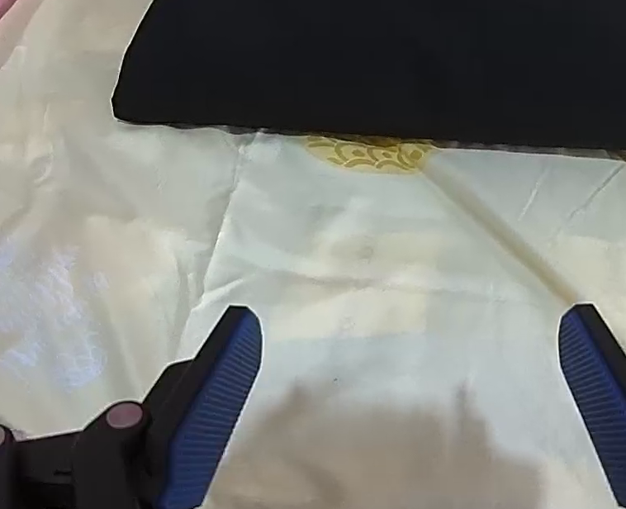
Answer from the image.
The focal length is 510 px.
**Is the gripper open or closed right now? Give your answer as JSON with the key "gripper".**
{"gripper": "open"}

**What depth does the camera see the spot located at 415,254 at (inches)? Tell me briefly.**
Depth: 12.6 inches.

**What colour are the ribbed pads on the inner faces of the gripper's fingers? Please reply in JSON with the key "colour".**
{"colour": "blue"}

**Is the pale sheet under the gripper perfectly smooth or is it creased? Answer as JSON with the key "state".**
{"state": "creased"}

